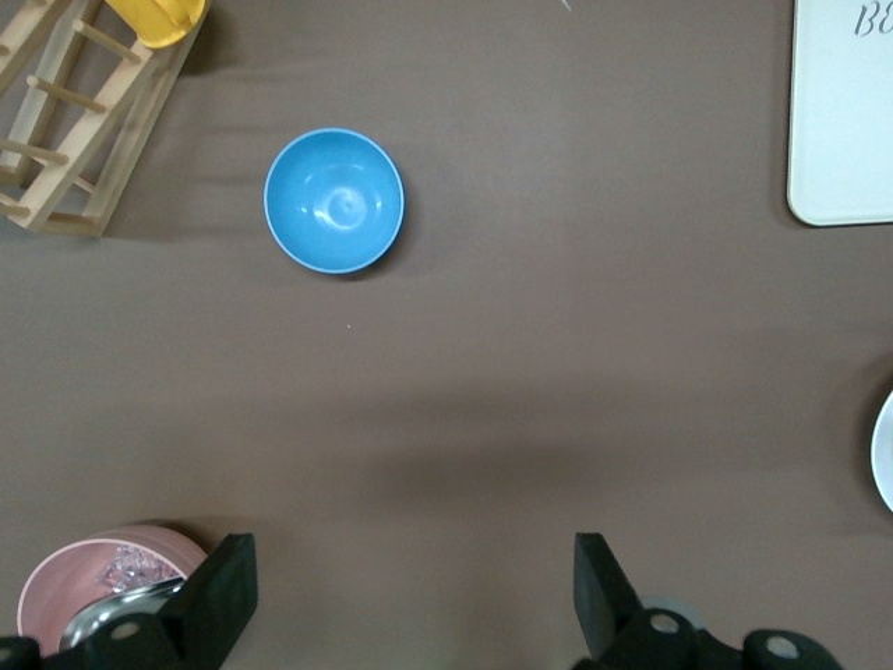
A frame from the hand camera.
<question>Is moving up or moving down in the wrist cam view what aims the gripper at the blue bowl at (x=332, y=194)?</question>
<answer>Up</answer>
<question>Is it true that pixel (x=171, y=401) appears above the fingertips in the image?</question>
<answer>Yes</answer>
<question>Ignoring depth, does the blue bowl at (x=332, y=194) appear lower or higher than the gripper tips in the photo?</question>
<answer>Higher</answer>
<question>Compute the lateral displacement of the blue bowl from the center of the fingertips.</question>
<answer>0.110 m to the left</answer>
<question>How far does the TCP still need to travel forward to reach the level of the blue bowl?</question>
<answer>0.397 m</answer>
